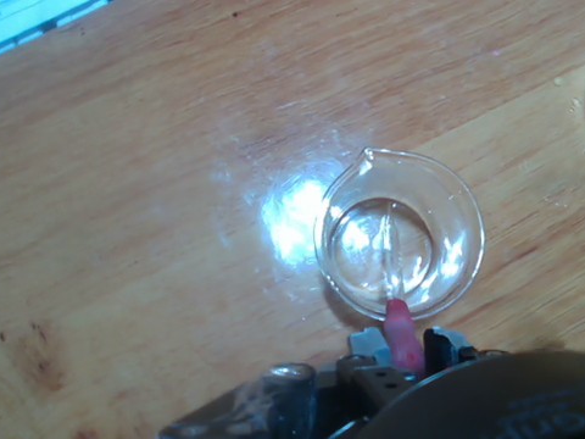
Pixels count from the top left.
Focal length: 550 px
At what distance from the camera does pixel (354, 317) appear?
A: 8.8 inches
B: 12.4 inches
B: 12.4 inches
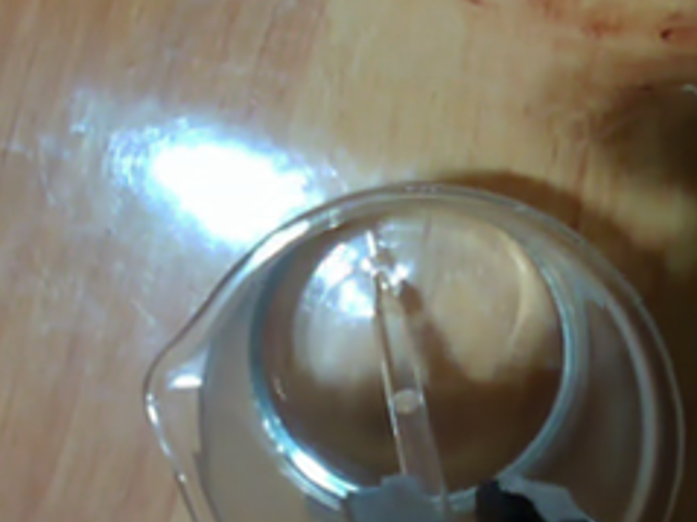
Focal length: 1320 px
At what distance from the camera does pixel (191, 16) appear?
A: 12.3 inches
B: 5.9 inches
A: 12.3 inches
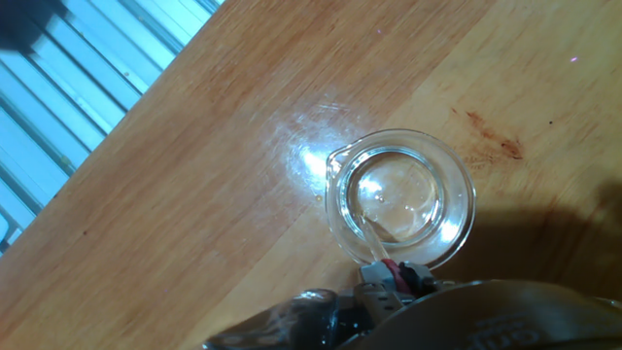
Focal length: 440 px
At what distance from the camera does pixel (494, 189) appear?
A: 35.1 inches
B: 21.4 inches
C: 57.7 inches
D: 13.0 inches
D: 13.0 inches
